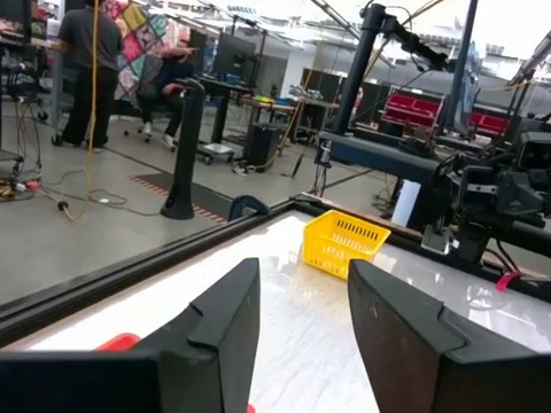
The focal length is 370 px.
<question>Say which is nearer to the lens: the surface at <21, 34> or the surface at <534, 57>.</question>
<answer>the surface at <21, 34></answer>
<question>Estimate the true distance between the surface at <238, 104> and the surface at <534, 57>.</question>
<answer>approx. 326 centimetres</answer>
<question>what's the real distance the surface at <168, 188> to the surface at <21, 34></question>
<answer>approx. 167 centimetres</answer>
